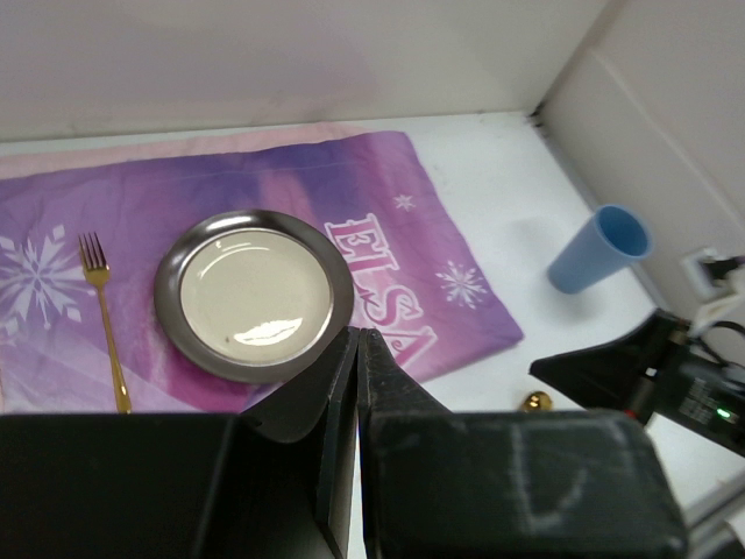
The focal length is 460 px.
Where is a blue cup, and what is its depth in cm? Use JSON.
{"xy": [601, 238], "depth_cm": 58.3}
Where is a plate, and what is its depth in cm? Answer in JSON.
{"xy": [254, 291], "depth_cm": 53.8}
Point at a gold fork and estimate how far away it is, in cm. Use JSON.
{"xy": [97, 273], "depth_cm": 49.9}
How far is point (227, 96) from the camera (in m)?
0.618
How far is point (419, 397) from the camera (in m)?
0.087
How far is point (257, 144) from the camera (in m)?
0.656
